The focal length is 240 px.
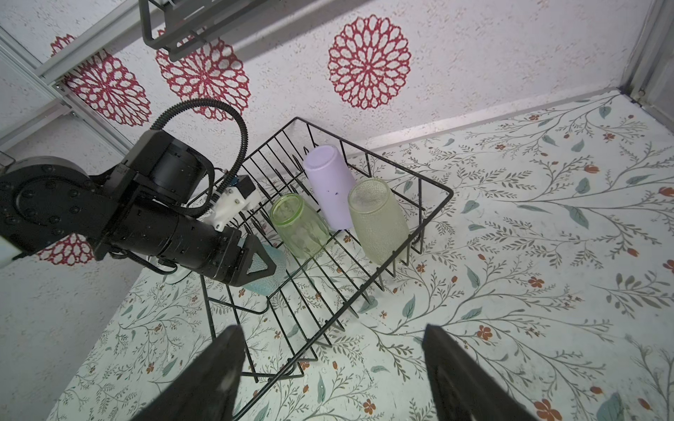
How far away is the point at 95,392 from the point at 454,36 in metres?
0.94

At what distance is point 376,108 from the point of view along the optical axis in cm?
55.3

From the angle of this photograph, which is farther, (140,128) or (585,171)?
(140,128)

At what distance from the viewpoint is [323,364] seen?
1.097 feet

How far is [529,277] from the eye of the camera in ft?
0.99

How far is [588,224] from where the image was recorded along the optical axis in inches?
12.29

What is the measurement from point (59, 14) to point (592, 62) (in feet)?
3.46

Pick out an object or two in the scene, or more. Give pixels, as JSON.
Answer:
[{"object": "black wire dish rack", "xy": [435, 204]}]

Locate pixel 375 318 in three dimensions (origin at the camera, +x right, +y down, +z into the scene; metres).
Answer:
(0.059, 0.156, 0.346)

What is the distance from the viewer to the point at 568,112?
1.414 feet

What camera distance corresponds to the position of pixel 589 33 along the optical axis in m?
0.41

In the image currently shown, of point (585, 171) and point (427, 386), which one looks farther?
point (585, 171)

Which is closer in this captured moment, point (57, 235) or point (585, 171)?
point (57, 235)

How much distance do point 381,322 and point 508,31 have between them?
0.52 meters

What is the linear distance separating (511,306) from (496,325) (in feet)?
0.10

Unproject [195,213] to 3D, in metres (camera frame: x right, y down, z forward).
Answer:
(-0.179, 0.011, 0.303)

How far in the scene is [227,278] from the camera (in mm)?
306

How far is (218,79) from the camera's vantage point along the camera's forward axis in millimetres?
548
